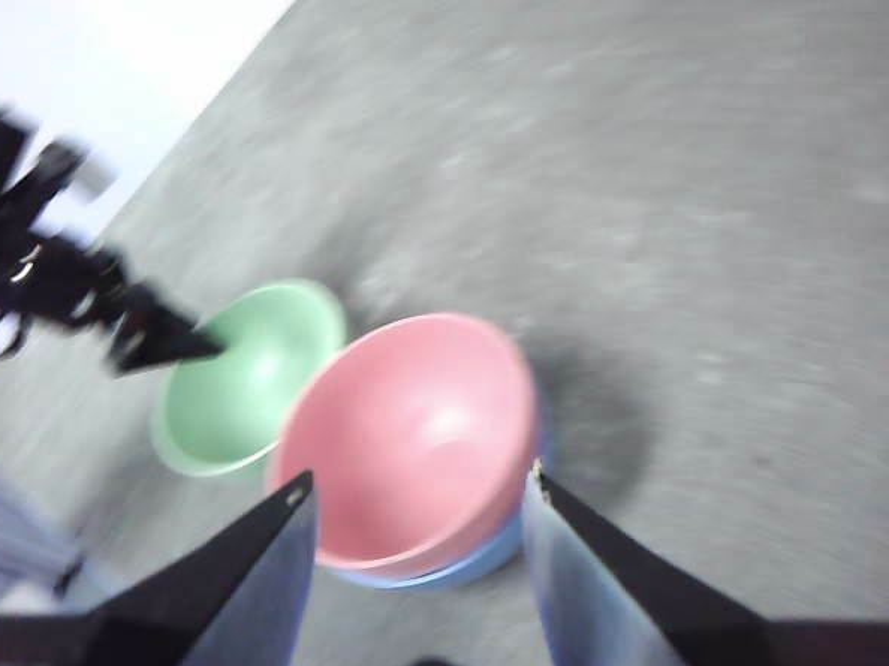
Prompt: What's the image-vertical offset of the blue bowl seen at (485, 557) from the gripper's line in the wrist camera?
[A] 129 millimeters down
[B] 129 millimeters up
Response: [A] 129 millimeters down

Prompt: Checking alignment with the green bowl seen at (244, 376): does the arm go left or right?
[A] left
[B] right
Response: [A] left

Prompt: How far ahead, along the approach direction, is the red bowl seen at (410, 419) from the gripper fingers?
[A] 520 millimeters
[B] 1032 millimeters
[C] 262 millimeters
Response: [C] 262 millimeters

Prompt: How far is the red bowl seen at (410, 419) laterally from where the fingertips are?
Response: 6 millimeters to the left

Prompt: Ignoring left-right and up-down, how far ahead of the fingers along the gripper's pointing direction is the blue bowl seen at (485, 557)?
[A] 258 millimeters
[B] 145 millimeters
Response: [B] 145 millimeters

